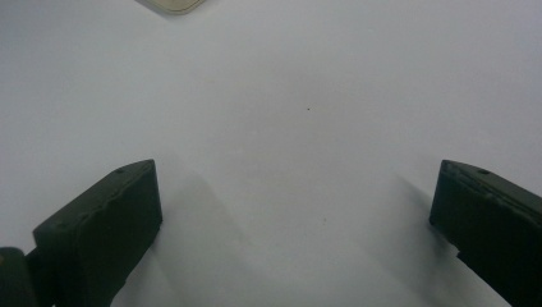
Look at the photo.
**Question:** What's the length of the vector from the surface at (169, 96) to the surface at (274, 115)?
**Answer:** 4.6 cm

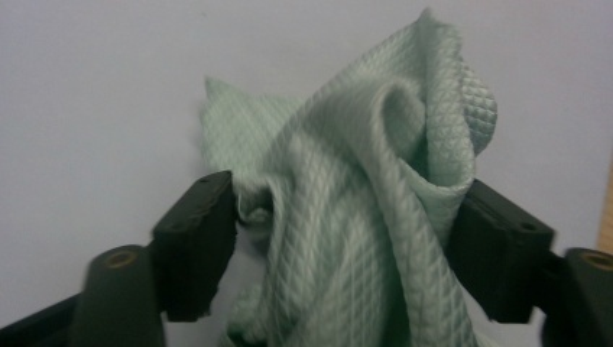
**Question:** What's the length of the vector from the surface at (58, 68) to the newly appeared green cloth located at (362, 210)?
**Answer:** 15.2 cm

